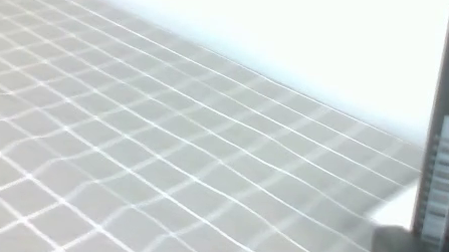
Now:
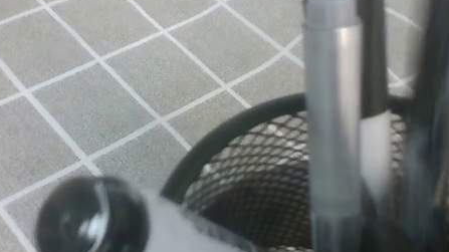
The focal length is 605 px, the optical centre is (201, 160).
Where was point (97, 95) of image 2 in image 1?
out of view
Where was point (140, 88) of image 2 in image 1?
out of view
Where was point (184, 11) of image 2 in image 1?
out of view
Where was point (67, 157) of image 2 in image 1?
out of view
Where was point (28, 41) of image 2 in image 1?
out of view
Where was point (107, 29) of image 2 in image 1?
out of view
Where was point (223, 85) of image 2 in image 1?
out of view
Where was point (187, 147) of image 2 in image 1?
out of view
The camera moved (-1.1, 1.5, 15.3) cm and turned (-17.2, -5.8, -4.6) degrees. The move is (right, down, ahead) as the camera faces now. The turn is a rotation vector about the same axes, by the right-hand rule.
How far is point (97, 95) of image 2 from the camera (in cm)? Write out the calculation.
Match in image 1: out of view, so can't triangulate
Depth by eye ≈ 27.9 cm
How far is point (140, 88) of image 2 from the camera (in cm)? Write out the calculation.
Match in image 1: out of view, so can't triangulate
Depth by eye ≈ 28.4 cm
